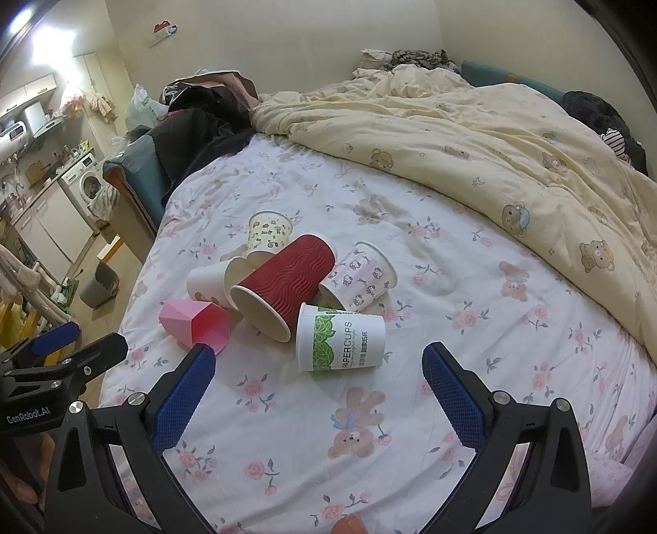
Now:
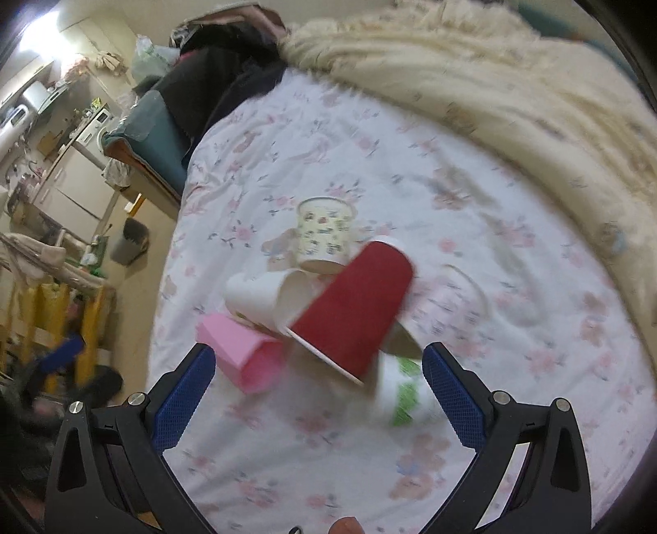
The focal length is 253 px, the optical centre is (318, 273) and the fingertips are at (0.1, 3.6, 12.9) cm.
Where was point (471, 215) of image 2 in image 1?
[388, 225]
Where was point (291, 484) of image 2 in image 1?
[230, 452]
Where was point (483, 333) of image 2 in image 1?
[401, 302]
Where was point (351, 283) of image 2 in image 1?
[282, 259]
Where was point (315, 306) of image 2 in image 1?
[252, 275]
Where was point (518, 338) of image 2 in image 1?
[436, 304]
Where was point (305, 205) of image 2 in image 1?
[253, 218]
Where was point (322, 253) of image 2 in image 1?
[263, 247]
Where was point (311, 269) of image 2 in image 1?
[254, 261]
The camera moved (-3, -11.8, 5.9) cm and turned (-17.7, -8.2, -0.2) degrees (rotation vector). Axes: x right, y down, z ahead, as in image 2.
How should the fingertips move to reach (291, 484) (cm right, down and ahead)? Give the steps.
Match in image 1: (230, 452)
Lens distortion: too large to triangulate
Estimated depth ≈ 20.5 cm
Right of the camera ≈ -3.0 cm
Down from the camera ≈ 23.2 cm
From the fingertips = (right, down, depth) - fingertips = (-3.0, 23.2, 20.5) - (0.1, 3.6, 12.9) = (-3.1, 19.6, 7.6) cm
If I closed now, would that point be between the fingertips? no
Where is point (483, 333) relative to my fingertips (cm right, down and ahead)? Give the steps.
Match in image 1: (401, 302)
Lens distortion: too large to triangulate
Estimated depth ≈ 22.1 cm
Right of the camera ≈ 17.5 cm
Down from the camera ≈ 6.3 cm
From the fingertips = (right, down, depth) - fingertips = (17.5, 6.3, 22.1) - (0.1, 3.6, 12.9) = (17.4, 2.7, 9.2) cm
If I closed now, would that point be between the fingertips? no
